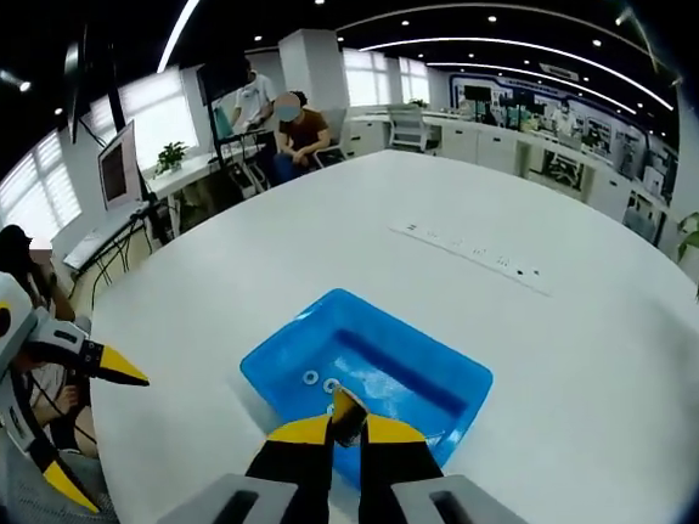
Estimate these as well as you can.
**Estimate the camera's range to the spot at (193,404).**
roughly 0.203 m

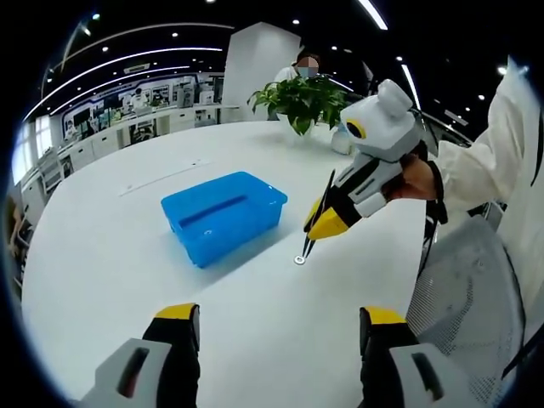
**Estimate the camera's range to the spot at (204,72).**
roughly 3.636 m

